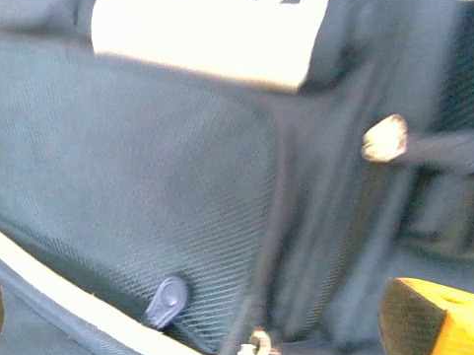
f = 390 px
The gripper's remaining advance to be level with the backpack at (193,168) is 7.6 centimetres.
